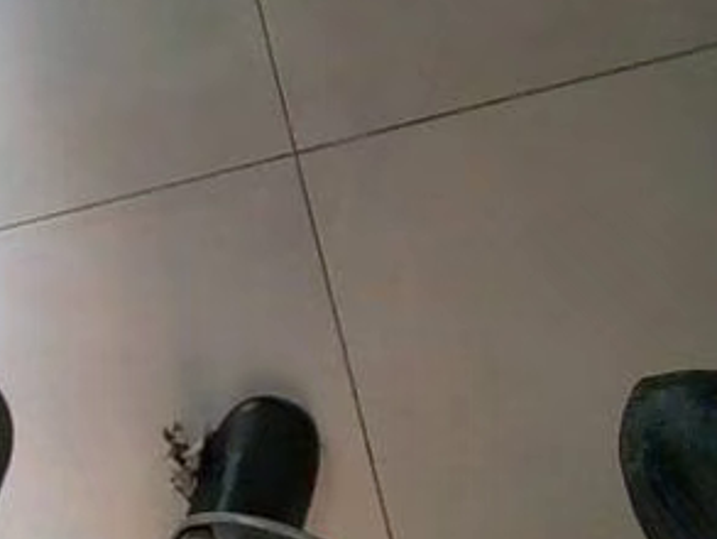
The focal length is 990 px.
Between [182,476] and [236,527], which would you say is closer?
[236,527]

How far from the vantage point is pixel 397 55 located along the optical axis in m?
0.633

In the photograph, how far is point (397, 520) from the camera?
0.629 meters

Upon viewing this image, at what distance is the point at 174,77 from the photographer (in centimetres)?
62.2

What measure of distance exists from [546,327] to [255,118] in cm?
22.5

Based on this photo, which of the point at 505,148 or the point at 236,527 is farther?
the point at 505,148

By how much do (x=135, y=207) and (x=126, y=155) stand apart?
3.3 centimetres

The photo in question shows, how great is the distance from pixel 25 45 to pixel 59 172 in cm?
8.5

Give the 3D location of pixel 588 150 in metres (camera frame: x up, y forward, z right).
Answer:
(0.074, 0.644, 0.142)

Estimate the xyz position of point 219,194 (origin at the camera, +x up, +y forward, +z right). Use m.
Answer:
(0.047, 0.623, -0.089)

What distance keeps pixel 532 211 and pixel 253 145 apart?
0.180 metres

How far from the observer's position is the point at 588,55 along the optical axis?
64.6cm

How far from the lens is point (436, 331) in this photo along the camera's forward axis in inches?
24.88

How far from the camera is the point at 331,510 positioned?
625 millimetres

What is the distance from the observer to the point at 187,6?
62.3 centimetres

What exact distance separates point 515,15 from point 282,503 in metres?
0.334

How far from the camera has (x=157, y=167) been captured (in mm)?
620

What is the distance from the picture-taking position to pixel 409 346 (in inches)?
24.82

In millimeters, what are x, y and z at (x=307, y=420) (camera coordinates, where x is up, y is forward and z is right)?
(-95, 621, -33)

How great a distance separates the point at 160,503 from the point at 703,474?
565 mm
